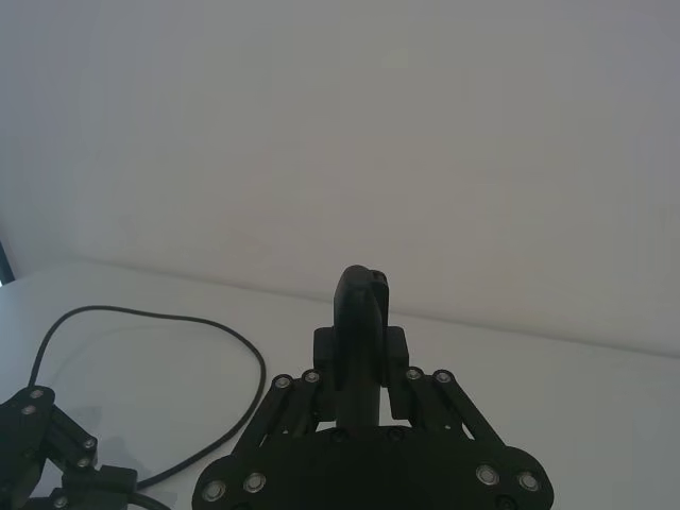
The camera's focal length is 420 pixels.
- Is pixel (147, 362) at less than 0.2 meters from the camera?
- No.
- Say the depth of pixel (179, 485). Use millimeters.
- It's about 320 millimeters away.
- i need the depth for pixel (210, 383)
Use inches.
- I'd estimate 16.7 inches.
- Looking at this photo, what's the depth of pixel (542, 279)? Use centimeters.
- Somewhere near 48.0 centimeters.
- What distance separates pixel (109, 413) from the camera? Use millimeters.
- Roughly 387 millimeters from the viewpoint.
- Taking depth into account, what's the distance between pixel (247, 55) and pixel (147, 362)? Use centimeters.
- roughly 35.8 centimeters
